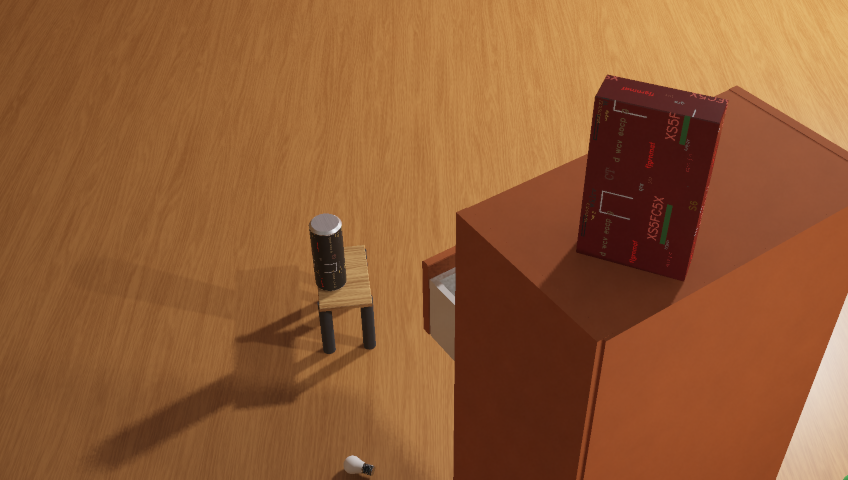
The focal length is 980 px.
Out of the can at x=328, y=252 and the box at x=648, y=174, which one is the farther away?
The can is the more distant one.
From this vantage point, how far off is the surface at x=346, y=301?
Estimated at 1.64 m.
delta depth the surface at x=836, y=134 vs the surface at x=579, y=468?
Roughly 1.22 m.
